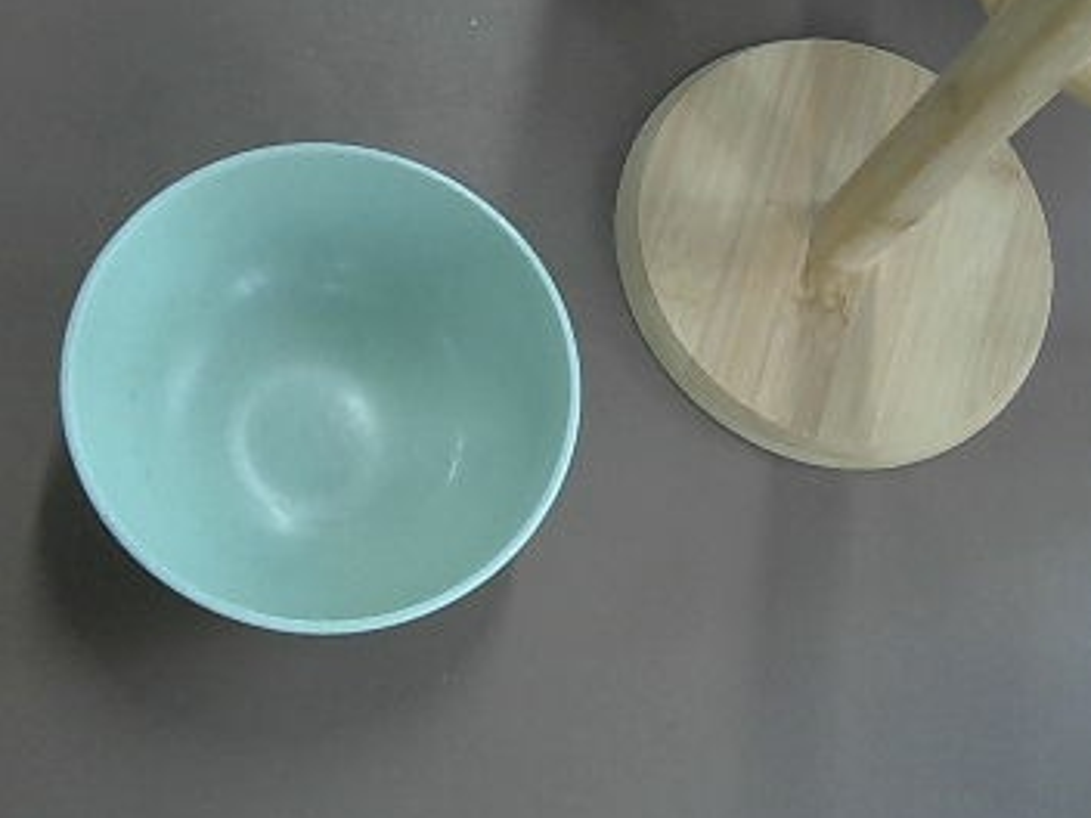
The span of the green bowl from edge to edge is 5.2 inches.
The depth of the green bowl is 16.5 inches.
